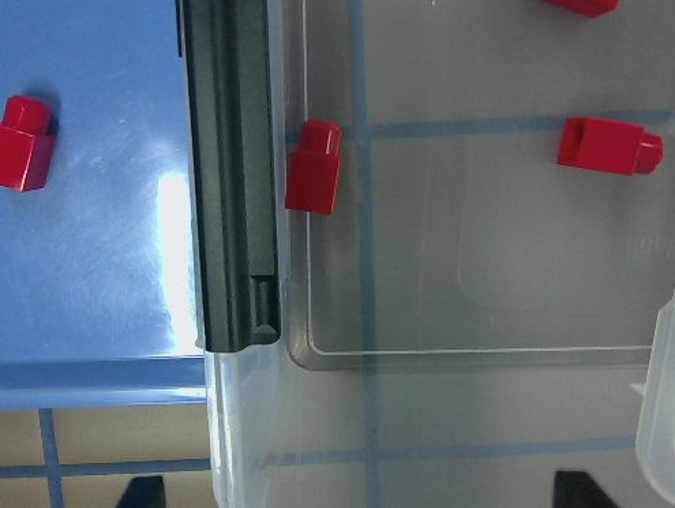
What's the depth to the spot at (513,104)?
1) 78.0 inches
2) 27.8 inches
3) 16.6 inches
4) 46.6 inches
3)
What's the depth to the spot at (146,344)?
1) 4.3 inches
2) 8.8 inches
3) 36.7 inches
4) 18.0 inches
4)
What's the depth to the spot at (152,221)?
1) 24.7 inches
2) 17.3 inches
2)
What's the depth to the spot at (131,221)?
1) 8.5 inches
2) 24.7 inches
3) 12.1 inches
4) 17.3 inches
4)
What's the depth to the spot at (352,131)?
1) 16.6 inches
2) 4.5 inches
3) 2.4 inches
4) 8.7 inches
1)
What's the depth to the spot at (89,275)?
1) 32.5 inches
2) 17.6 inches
2)
